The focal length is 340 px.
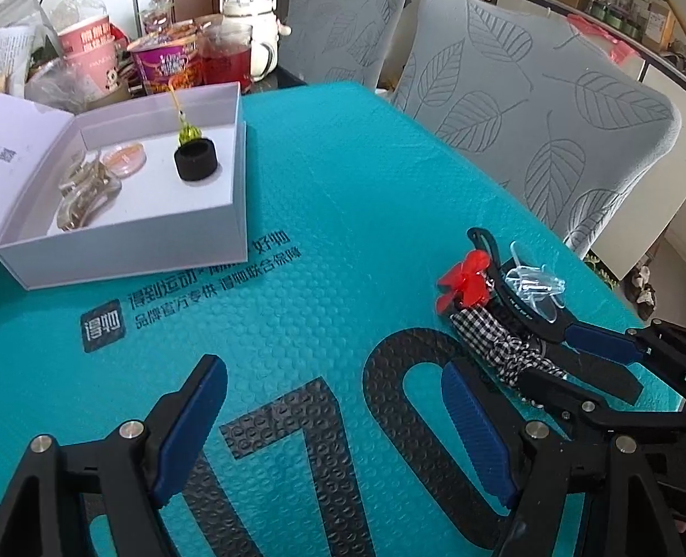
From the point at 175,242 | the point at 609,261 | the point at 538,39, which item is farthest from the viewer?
the point at 609,261

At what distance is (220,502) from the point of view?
151 mm

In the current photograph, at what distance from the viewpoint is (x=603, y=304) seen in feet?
0.793

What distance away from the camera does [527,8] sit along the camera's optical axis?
38.53 inches

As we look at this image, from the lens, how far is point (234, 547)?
13.6cm

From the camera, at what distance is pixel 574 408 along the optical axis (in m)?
0.125

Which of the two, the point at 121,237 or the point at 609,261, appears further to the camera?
the point at 609,261

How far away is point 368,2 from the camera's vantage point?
0.570m

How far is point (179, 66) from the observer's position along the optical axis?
404mm

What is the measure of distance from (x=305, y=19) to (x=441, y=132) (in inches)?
22.76

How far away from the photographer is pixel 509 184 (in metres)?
0.435

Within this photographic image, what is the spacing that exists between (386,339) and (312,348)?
49 millimetres

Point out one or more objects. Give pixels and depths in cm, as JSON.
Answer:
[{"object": "teal bubble mat", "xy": [322, 203], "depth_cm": 29.7}]

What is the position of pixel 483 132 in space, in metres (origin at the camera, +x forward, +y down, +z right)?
(0.445, -0.214, 0.210)

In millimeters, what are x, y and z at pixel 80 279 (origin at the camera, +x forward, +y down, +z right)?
(221, 2, -216)

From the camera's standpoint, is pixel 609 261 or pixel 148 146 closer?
pixel 148 146

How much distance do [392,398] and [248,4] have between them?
0.554m

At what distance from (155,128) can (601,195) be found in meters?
0.572
